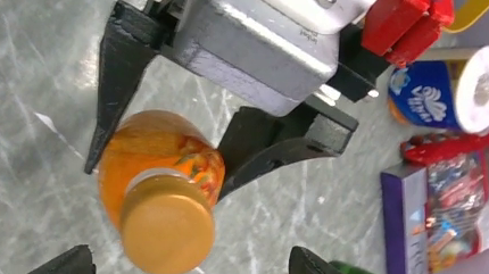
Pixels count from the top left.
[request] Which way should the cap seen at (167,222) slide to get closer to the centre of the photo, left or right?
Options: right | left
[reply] right
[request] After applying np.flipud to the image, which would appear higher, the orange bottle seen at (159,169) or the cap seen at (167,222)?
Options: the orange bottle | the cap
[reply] the cap
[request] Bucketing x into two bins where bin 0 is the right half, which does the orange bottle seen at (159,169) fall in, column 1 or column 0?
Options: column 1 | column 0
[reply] column 1
